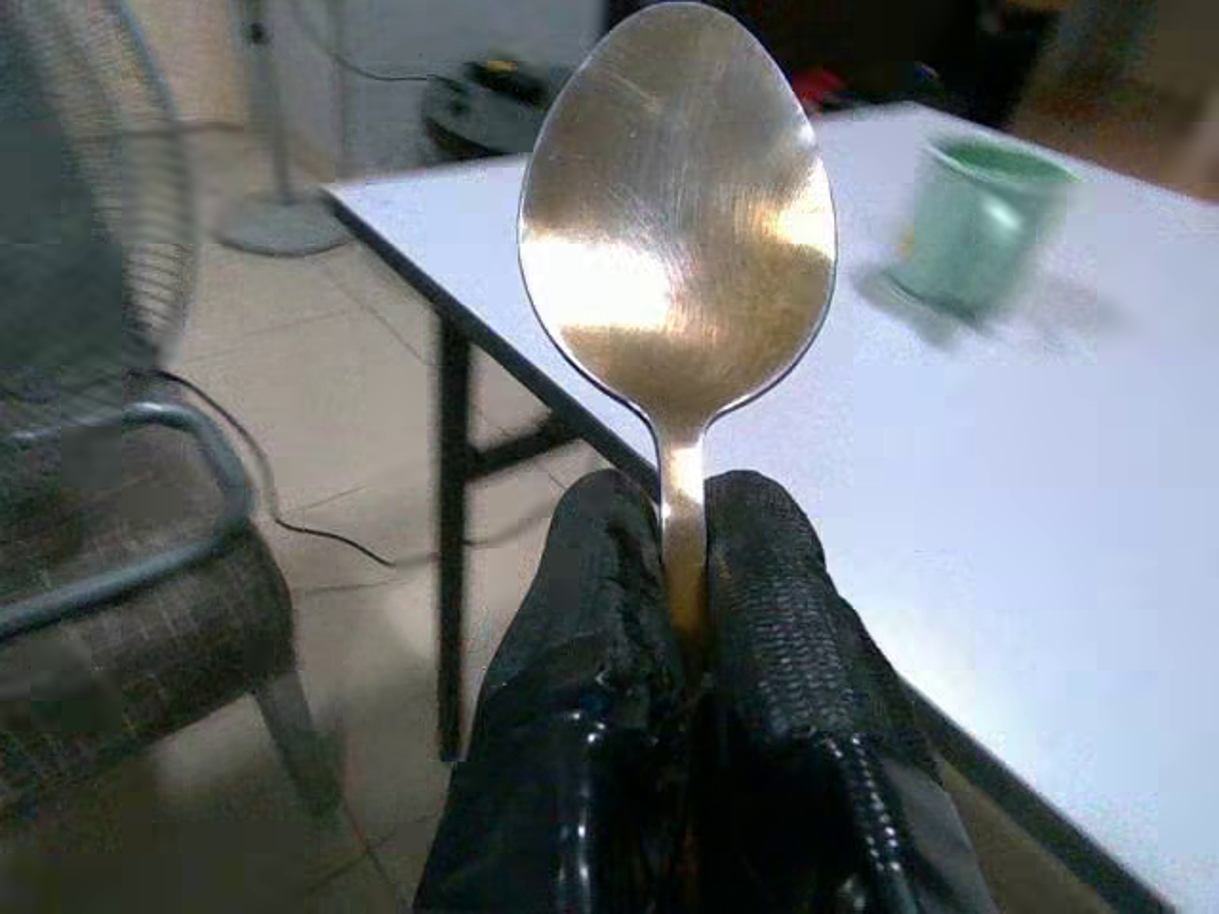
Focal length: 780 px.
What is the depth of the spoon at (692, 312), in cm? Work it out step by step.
Actual size ≈ 4.3 cm
Edge pixels: (573, 366), (834, 250)
Size in pixels = √((834 − 573)² + (366 − 250)²) = 286 px
Depth = focal length × actual size / size in pixels = 780 × 4.3 / 286 = 11.7 cm
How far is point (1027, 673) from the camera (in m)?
0.248
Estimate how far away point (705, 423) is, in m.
0.111
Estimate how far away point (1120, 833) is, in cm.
20.5
